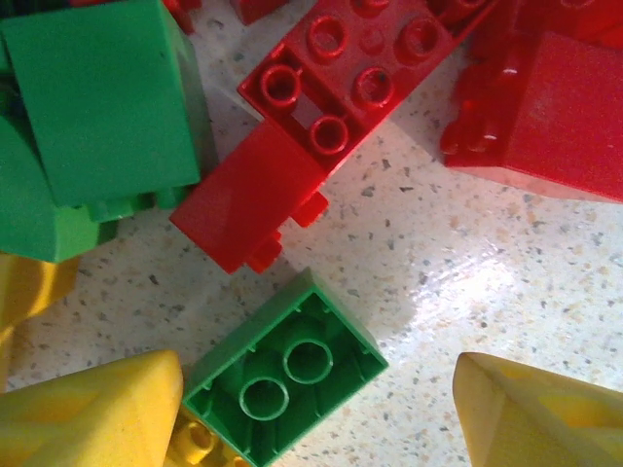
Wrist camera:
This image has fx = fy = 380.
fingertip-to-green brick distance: 18mm
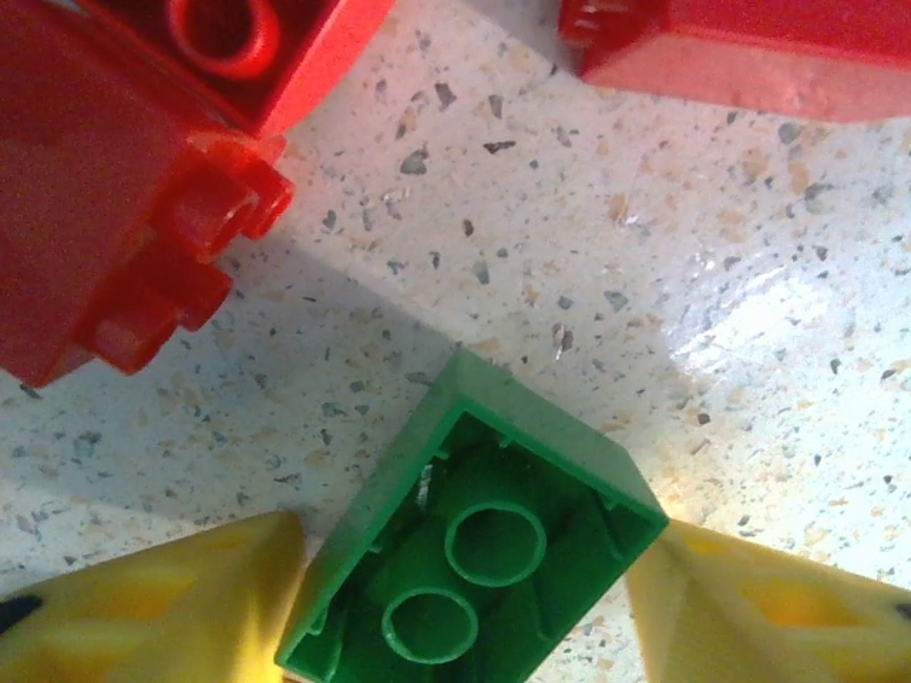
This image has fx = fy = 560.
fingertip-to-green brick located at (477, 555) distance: 18mm
